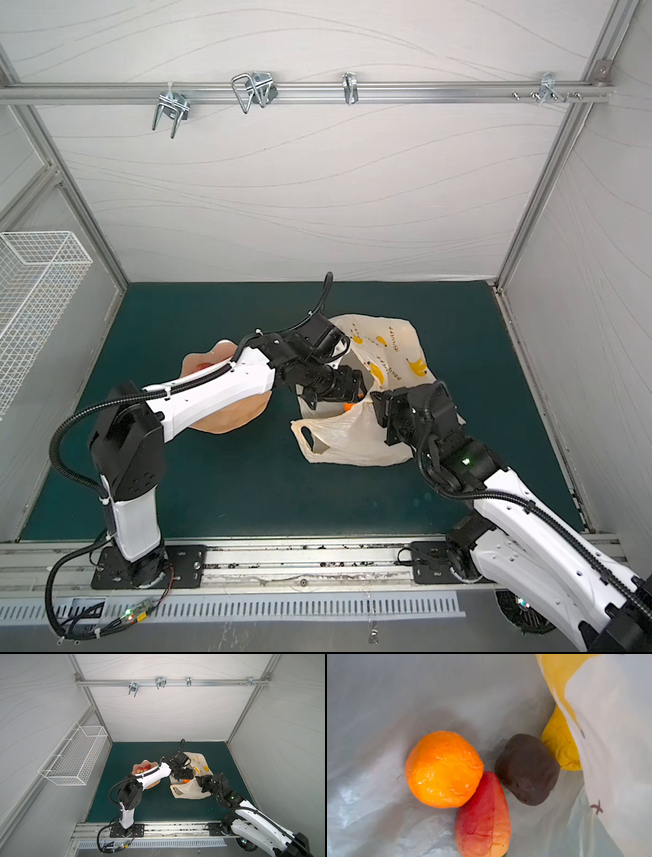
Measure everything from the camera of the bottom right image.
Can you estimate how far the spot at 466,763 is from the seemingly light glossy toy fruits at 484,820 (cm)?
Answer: 4.6
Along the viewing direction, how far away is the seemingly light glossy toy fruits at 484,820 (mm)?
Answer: 176
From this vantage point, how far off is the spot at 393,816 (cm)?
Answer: 18.3
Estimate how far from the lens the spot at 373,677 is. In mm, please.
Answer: 177
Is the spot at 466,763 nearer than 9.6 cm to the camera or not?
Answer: No.
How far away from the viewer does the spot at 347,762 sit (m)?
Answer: 0.171
